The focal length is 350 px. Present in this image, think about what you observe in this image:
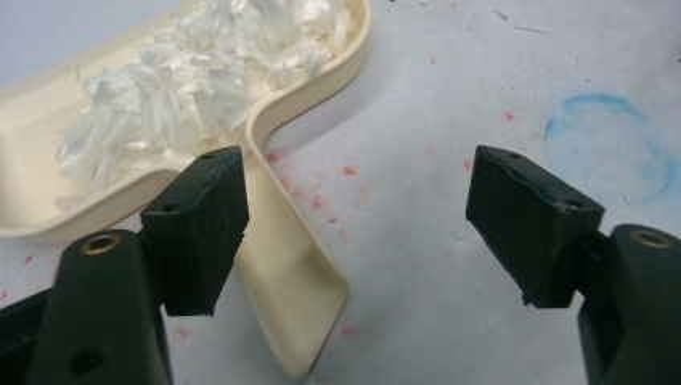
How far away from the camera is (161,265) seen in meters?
0.074

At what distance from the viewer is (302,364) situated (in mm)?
111

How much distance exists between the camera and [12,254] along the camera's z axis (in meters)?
0.138

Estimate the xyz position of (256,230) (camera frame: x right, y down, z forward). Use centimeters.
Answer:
(-3.2, 1.4, 13.1)

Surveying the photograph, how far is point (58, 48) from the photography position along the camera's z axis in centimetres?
18.3

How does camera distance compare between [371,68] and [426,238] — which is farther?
[371,68]

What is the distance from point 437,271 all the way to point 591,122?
0.089 meters

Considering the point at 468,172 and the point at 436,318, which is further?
the point at 468,172

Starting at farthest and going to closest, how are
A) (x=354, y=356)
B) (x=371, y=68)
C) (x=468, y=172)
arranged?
(x=371, y=68) > (x=468, y=172) > (x=354, y=356)

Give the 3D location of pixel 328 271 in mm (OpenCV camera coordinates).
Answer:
(-4, 28, 122)

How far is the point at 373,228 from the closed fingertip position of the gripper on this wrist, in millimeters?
28

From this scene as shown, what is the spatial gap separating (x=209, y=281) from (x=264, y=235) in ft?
0.167

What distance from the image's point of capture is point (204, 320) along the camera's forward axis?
119 mm

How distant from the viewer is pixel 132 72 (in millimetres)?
134

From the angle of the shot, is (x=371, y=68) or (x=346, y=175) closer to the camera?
(x=346, y=175)

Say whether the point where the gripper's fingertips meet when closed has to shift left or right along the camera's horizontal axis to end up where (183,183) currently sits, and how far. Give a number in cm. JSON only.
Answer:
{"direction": "left", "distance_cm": 4.1}

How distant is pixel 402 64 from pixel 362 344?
0.388 feet

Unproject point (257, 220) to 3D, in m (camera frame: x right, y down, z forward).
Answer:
(-0.031, 0.011, 0.132)

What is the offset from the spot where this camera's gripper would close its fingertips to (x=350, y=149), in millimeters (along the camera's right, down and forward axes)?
(-1, -13, 34)

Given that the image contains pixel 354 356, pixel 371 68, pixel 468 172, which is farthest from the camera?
pixel 371 68

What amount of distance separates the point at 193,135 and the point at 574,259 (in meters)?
0.127

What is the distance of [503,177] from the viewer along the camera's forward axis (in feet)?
0.290

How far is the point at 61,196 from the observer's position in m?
0.147

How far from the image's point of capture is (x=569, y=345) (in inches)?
4.20

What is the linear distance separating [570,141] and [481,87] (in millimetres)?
41

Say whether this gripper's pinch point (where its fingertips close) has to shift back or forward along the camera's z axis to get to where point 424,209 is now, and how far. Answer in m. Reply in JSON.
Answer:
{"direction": "forward", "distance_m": 0.021}

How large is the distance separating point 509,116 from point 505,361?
0.304 feet
